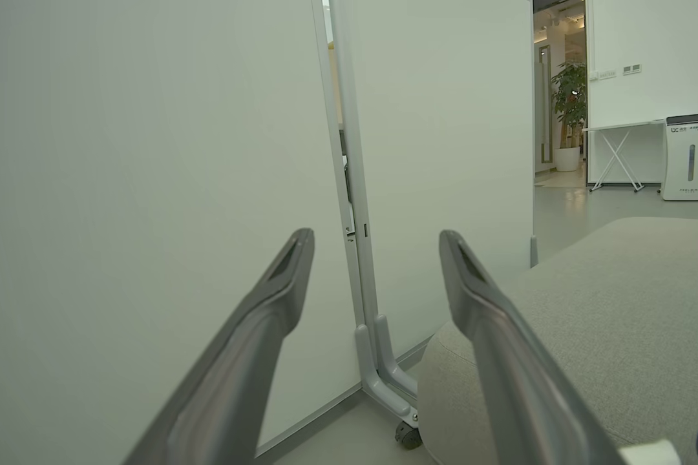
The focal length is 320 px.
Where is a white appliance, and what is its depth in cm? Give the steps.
Position in the image: (692, 131)
Edges: (688, 200), (693, 115)
Size in pixels = √((693 - 688)² + (200 - 115)²) = 85 px
Actual size ≈ 65.0 cm
Distance = focal length · actual size / size in pixels = 320 · 65.0 / 85 = 244.7 cm
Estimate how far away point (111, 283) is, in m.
0.49
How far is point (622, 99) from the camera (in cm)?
293.5
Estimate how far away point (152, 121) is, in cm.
50.5
